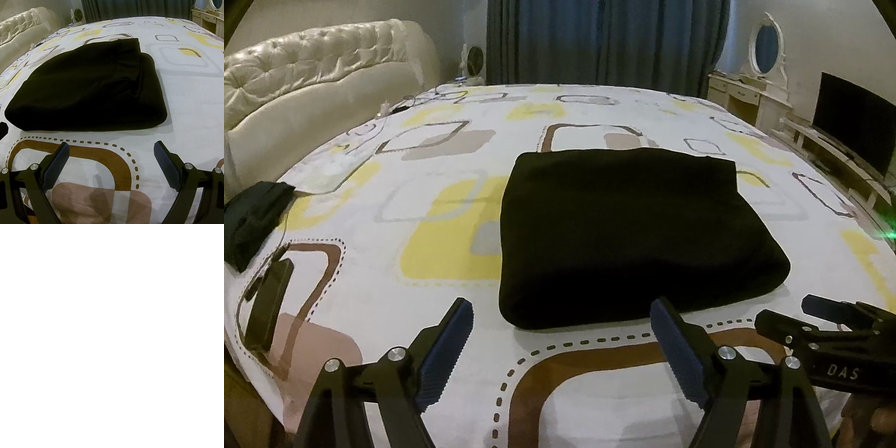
Depth-wise, the black pants at (89, 90) or the surface at (58, 38): which comes first? Reply in plain English.

It's the black pants at (89, 90).

Which is nearer to us in this shot, the surface at (82, 142) or the surface at (97, 182)? Reply in plain English.

That would be the surface at (97, 182).

What's the depth of the surface at (146, 183) in this frame? Round it. Reply in plain English.

I'd say 11 cm.

